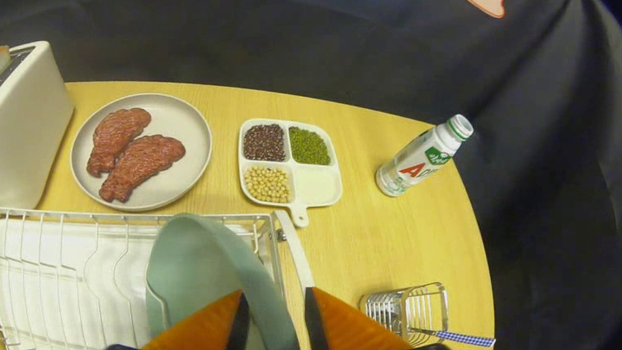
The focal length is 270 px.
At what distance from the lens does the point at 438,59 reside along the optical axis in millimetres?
576

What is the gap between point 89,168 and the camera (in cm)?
25.5

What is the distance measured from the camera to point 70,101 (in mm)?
280

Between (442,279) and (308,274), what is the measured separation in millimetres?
341

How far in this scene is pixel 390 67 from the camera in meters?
0.59

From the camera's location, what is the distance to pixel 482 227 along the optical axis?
32.48 inches

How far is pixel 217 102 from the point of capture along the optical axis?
426mm

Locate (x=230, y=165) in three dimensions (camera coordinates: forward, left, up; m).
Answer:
(0.364, 0.112, 0.017)

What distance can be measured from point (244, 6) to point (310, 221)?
1.437 ft

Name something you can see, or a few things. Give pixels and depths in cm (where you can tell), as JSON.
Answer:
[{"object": "spoon", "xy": [462, 338], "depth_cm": 19.5}, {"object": "little wire basket", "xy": [404, 309]}, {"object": "toaster", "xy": [6, 127]}, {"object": "green plate", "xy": [208, 266]}, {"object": "white dish rack", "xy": [52, 284]}]

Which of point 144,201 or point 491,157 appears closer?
point 144,201

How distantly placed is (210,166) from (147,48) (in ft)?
1.05

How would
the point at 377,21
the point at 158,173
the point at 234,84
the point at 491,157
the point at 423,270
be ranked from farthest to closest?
the point at 491,157, the point at 234,84, the point at 377,21, the point at 423,270, the point at 158,173

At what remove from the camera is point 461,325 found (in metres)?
0.37

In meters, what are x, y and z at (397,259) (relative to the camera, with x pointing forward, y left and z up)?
(0.389, -0.139, -0.149)

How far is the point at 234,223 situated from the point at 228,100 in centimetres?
26.3

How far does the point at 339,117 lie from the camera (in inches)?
20.95

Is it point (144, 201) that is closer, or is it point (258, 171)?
point (144, 201)
